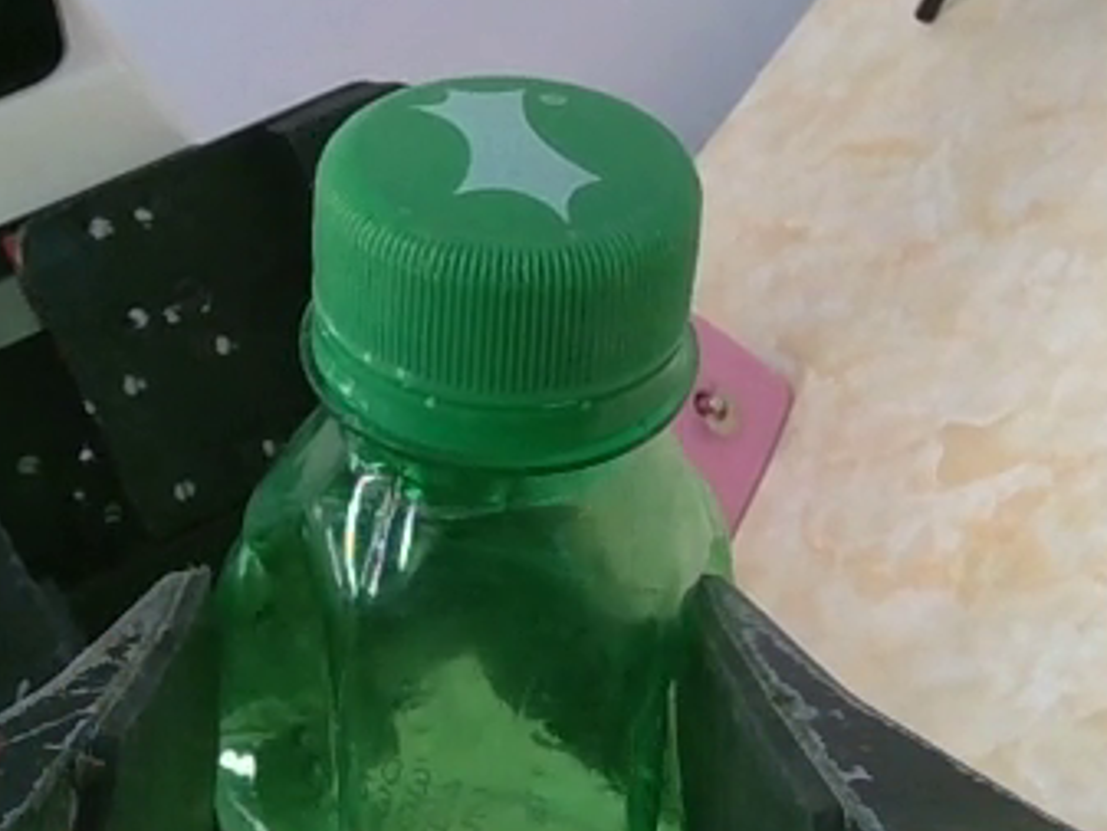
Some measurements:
Q1. Which way in the image, up or down, should the robot move the dark green cap at (504, 185) to put it at the bottle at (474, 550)? Return JSON.
A1. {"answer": "down"}

Q2. Is the dark green cap at (504, 185) wider than what fits between fingers that open to 6cm? Return JSON.
A2. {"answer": false}

